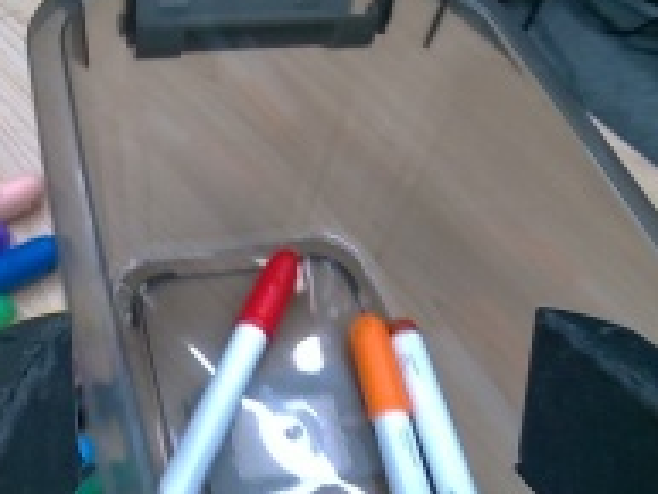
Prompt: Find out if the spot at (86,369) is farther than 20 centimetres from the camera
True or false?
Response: False

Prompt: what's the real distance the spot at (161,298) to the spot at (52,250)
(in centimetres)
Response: The distance separating the spot at (161,298) and the spot at (52,250) is roughly 5.0 centimetres.

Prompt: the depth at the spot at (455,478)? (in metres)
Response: The estimated depth of the spot at (455,478) from the camera is 0.277 metres.

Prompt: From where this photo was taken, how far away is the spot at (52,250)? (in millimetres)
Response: The estimated depth of the spot at (52,250) from the camera is 299 millimetres.

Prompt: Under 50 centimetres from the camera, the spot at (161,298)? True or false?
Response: True

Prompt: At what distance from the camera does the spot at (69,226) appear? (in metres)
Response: In this image, the depth of the spot at (69,226) is roughly 0.172 metres.

